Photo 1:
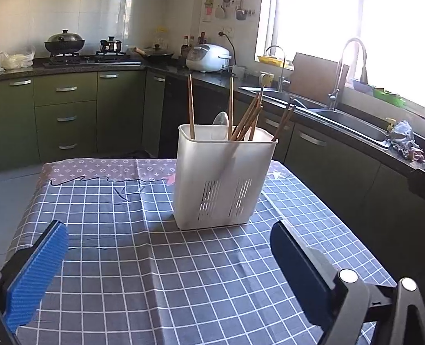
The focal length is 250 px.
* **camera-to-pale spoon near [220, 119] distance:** 0.4 m
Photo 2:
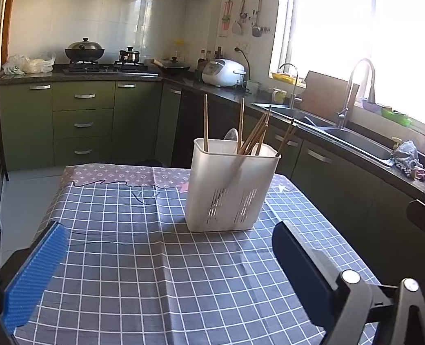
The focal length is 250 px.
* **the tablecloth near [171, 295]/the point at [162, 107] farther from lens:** The point at [162, 107]
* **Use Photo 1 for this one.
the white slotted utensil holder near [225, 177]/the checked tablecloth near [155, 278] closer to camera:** The checked tablecloth
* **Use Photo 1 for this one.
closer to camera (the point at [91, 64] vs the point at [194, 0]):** The point at [91, 64]
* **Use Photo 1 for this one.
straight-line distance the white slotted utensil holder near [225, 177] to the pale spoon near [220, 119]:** 0.1 m
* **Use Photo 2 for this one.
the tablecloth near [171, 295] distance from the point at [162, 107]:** 1.8 m
